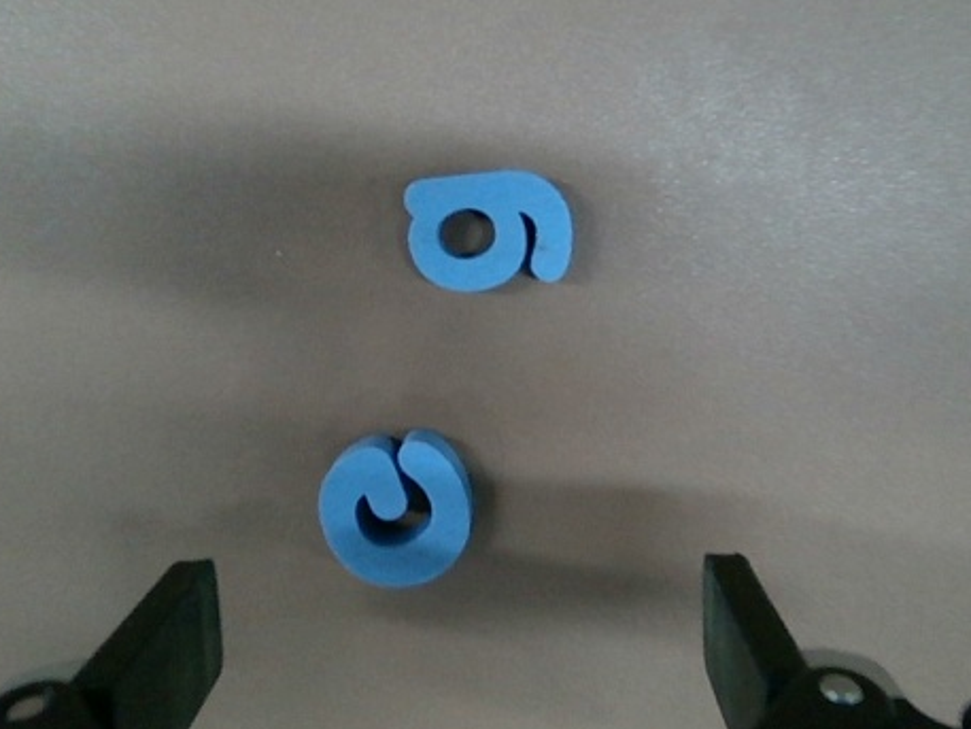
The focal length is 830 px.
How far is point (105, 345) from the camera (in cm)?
17.6
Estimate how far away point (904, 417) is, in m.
0.171
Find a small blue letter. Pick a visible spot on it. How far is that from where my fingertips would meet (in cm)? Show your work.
Where the fingertips would meet: pixel (462, 570), depth ≈ 16.4 cm
Small blue letter: pixel (527, 215), depth ≈ 16.6 cm
Ahead = object depth − fingertip depth = 16.6 − 16.4 = 0.2 cm
Right of the fingertips ≈ 1.3 cm
Down from the fingertips ≈ -7.1 cm
Straight-line distance = √(ahead² + right² + down²) = √(0.2² + 1.3² + (-7.1)²) = 7.2 cm
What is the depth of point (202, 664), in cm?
14.0
